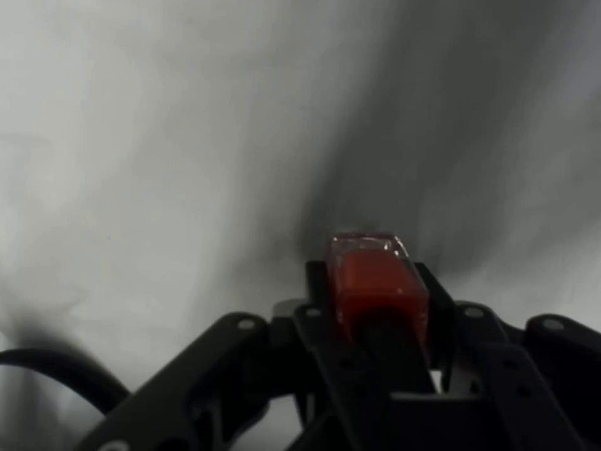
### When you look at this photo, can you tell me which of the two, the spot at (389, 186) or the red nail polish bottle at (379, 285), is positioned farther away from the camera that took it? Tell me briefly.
the spot at (389, 186)

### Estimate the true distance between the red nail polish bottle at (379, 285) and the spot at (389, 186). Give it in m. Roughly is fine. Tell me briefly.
That's roughly 0.04 meters.

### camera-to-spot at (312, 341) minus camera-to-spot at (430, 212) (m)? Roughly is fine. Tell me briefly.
Estimated -0.06 meters.

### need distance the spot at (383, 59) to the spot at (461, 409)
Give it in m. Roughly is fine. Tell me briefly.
It comes to 0.11 meters.

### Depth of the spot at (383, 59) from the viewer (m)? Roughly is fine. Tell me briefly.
0.15 meters, roughly.

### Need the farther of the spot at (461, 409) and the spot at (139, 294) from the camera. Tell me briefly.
The spot at (139, 294), I'd say.

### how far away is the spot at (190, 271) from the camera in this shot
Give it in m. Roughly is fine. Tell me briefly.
Roughly 0.18 meters.

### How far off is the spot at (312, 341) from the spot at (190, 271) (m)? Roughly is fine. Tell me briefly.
It's about 0.08 meters.

